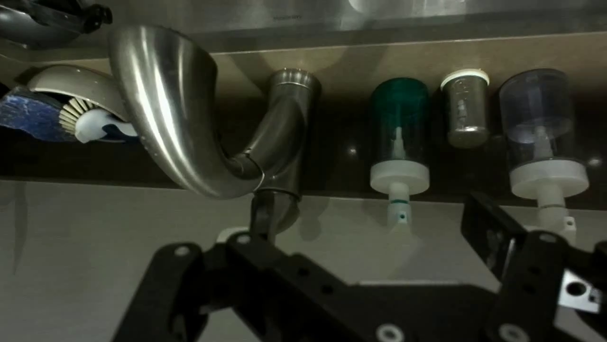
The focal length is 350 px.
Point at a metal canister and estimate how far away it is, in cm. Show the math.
Position in the image: (467, 107)
Opposite edges: (464, 69), (464, 148)
Size in the image = 148 - 69 = 79 px
Actual size ≈ 8.1 cm
Distance from the camera = focal length · actual size / size in the image = 350 · 8.1 / 79 = 35.9 cm
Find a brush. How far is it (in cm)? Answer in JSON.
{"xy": [96, 126], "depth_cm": 44.8}
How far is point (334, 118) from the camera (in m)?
0.456
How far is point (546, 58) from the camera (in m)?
0.330
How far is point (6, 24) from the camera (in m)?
0.327
